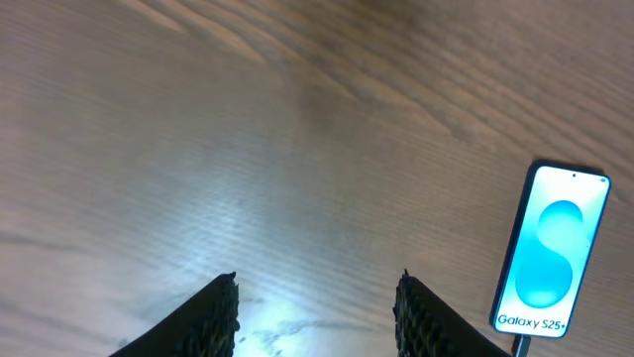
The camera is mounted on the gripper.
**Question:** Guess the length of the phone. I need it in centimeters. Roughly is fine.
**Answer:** 16 cm

